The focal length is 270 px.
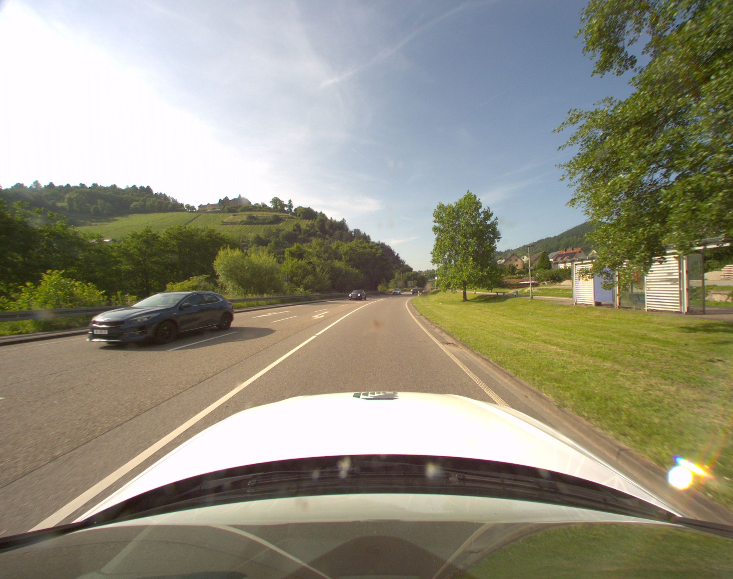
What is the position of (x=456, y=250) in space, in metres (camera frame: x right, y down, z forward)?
(8.94, -3.95, 29.09)

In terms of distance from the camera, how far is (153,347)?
728 cm

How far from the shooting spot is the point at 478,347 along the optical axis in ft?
21.3

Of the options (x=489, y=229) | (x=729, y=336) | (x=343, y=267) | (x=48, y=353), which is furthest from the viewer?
(x=343, y=267)

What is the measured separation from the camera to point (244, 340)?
26.8 feet

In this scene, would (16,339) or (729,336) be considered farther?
(16,339)

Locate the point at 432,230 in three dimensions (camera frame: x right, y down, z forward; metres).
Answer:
(6.77, -6.30, 30.46)

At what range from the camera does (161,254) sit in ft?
165

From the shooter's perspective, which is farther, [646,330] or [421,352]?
[646,330]

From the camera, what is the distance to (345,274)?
48.4m

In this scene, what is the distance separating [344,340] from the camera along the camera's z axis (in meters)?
8.16

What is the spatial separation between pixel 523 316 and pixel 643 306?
193 inches

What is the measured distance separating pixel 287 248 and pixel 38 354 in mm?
41626

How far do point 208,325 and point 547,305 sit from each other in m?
19.0

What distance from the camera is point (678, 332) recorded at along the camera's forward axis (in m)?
8.33

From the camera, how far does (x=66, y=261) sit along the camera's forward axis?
27.8 metres

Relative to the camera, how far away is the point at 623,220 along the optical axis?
19.1 ft

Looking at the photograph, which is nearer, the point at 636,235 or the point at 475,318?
the point at 636,235

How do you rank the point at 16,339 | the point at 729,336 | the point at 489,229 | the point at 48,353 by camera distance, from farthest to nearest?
the point at 489,229
the point at 16,339
the point at 729,336
the point at 48,353

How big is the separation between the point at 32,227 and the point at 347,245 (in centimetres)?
4955

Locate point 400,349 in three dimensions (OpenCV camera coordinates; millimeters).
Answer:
(719, 1527, 6879)

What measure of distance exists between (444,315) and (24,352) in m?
14.4

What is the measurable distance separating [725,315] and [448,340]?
10.8m
